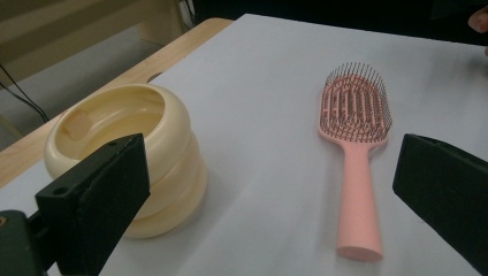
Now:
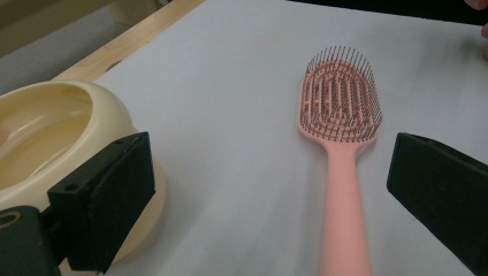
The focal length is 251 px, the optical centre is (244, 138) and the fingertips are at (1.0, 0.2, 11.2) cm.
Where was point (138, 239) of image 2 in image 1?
[182, 216]
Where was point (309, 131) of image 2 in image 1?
[327, 133]
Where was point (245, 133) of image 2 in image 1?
[272, 135]
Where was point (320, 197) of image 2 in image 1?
[337, 188]
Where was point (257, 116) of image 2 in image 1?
[282, 121]
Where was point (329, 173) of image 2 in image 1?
[345, 169]
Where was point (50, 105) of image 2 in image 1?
[122, 103]
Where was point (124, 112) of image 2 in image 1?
[186, 112]
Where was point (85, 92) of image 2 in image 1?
[157, 93]
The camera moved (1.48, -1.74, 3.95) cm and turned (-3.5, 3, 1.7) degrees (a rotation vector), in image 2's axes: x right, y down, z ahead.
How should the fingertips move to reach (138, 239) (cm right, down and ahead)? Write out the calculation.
In image 1: (182, 216)
Lens distortion: small
Without the rotation = (182, 216) rotated by (3.5, -3, -1.7) degrees = (171, 202)
Shift in y = 202 - 239 = -37 px
Pixels from centre = 202 - 138 = 64 px
Depth = (focal length * move down - pixels from centre * move ahead) / shift = (251 * (-1.74) - 64 * 3.95) / (-37) = (-436.74 - 252.8) / (-37) = -689.54 / (-37) = 18.6 cm
Right of the camera = (x - centre x) * depth / focal length = (138 - 244) * 18.6 / 251 = -7.9 cm
Down from the camera = (y - centre y) * depth / focal length = (239 - 138) * 18.6 / 251 = 7.5 cm
From the fingertips = (right, down, depth) - fingertips = (-7.9, 7.5, 18.6) - (1.0, 0.2, 11.2) = (-8.9, 7.3, 7.4) cm
Is that point where the fingertips would close? no
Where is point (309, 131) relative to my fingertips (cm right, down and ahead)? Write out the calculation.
In image 1: (327, 133)
Lens distortion: small
Without the rotation = (327, 133) rotated by (3.5, -3, -1.7) degrees = (312, 116)
Shift in y = 116 - 131 = -15 px
Pixels from centre = 116 - 138 = -22 px
Depth = (focal length * move down - pixels from centre * move ahead) / shift = (251 * (-1.74) - (-22) * 3.95) / (-15) = (-436.74 - (-86.9)) / (-15) = -349.84 / (-15) = 23.3 cm
Right of the camera = (x - centre x) * depth / focal length = (309 - 244) * 23.3 / 251 = 6.0 cm
Down from the camera = (y - centre y) * depth / focal length = (131 - 138) * 23.3 / 251 = -0.6 cm
From the fingertips = (right, down, depth) - fingertips = (6.0, -0.6, 23.3) - (1.0, 0.2, 11.2) = (5.0, -0.8, 12.1) cm
Is that point where the fingertips would close? no
